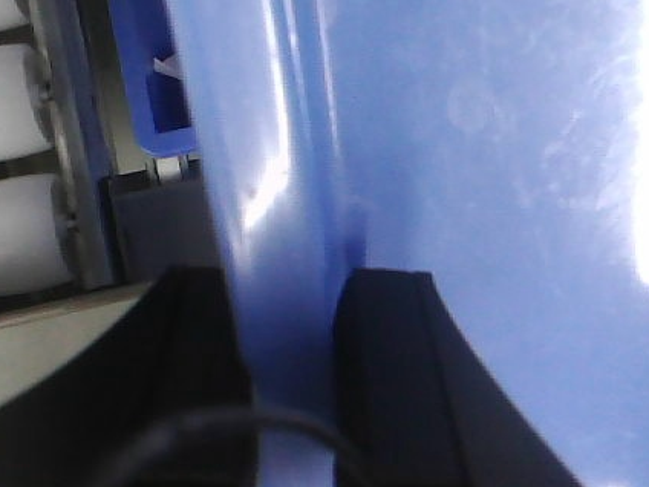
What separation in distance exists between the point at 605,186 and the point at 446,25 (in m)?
0.044

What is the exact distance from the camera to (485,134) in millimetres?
140

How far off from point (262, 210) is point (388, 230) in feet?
0.173

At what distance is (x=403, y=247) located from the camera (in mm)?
145

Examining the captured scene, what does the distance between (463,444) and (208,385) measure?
2.7 centimetres

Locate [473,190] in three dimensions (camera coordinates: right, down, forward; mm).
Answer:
(28, -10, 144)

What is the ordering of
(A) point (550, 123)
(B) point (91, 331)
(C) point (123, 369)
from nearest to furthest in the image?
(C) point (123, 369), (A) point (550, 123), (B) point (91, 331)

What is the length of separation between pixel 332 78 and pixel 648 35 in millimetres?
57

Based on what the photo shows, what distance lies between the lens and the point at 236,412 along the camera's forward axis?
8.3 cm

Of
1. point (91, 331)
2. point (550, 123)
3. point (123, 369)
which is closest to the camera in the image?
point (123, 369)

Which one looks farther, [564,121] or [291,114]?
[564,121]

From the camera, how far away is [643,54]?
0.138 meters

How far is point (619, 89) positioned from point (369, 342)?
0.256ft

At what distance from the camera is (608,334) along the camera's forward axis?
0.158m

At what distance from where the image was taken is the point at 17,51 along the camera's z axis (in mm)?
209

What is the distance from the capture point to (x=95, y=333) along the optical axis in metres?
0.205

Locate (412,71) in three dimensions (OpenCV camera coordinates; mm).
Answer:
(16, -31, 134)

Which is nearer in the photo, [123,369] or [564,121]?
[123,369]

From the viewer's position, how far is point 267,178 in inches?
3.75

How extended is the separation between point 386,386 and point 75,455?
3.3cm

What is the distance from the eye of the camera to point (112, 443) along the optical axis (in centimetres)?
7.0

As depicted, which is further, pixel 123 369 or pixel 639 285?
pixel 639 285

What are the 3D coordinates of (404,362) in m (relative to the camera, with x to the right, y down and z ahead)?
(0.009, 0.013, 0.090)
